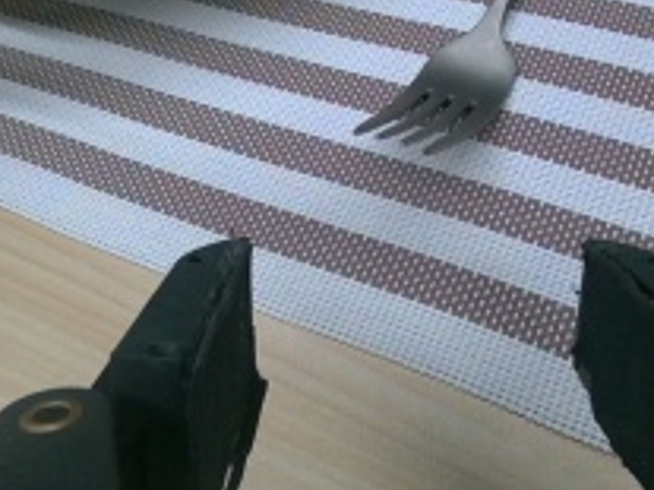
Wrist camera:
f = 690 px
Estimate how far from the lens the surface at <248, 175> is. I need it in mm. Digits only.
176
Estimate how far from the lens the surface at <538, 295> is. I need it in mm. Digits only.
147
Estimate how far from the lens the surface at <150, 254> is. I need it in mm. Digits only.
170
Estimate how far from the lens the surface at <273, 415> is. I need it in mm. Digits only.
146
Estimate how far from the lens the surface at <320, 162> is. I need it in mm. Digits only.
174
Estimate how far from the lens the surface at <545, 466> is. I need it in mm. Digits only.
131
